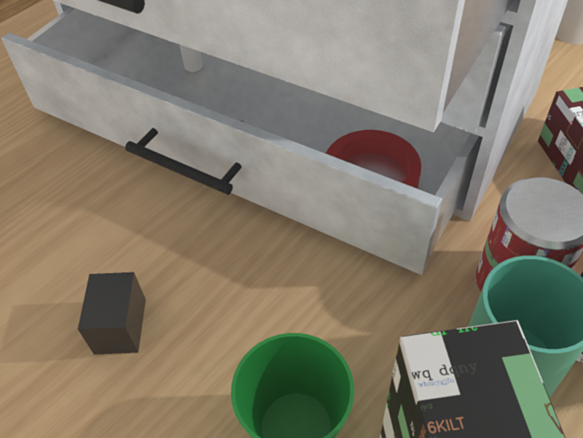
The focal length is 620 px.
Please identify which of the can located at (535, 225) and the spot at (106, 35) is nearest the camera.
Answer: The can located at (535, 225)
Please identify which of the block located at (112, 313) and the spot at (523, 385) is nearest the camera.
Answer: The spot at (523, 385)
Please identify which of the spot at (373, 300) and the spot at (554, 250) is nearest the camera.
Answer: The spot at (554, 250)
Please identify which of the spot at (492, 201) and the spot at (538, 278) is nearest the camera.
Answer: The spot at (538, 278)
